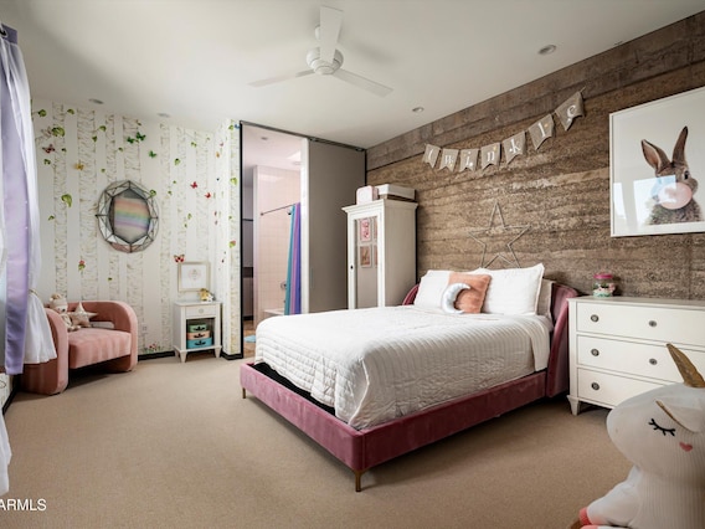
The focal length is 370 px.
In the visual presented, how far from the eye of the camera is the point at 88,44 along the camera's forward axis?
8.88ft

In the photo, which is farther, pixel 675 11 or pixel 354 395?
pixel 675 11

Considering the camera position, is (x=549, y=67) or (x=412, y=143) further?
(x=412, y=143)

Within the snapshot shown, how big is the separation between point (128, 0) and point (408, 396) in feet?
9.29

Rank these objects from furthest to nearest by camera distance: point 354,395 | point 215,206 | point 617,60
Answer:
1. point 215,206
2. point 617,60
3. point 354,395

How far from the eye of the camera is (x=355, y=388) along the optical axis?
6.05ft

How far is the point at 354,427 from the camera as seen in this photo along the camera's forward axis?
1.81 metres

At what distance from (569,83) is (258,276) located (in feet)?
16.2

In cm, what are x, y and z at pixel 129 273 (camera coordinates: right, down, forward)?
(-245, 10, 411)

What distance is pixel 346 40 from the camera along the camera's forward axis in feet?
8.77

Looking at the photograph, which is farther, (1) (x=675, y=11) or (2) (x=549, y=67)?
(2) (x=549, y=67)

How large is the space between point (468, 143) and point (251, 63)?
2.22 m

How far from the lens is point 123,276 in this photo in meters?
4.08

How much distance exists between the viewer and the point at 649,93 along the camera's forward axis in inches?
102

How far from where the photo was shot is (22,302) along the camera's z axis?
2.22m

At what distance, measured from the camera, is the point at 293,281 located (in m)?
5.22

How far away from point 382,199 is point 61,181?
331 centimetres

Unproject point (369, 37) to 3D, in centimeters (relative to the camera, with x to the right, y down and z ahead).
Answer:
(12, -162, 265)

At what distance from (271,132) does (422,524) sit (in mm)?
4216

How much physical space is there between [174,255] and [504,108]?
3872 mm

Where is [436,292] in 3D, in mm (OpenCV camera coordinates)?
(820, 273, 3621)

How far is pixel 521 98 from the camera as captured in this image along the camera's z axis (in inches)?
132

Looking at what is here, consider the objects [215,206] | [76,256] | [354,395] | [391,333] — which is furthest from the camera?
[215,206]
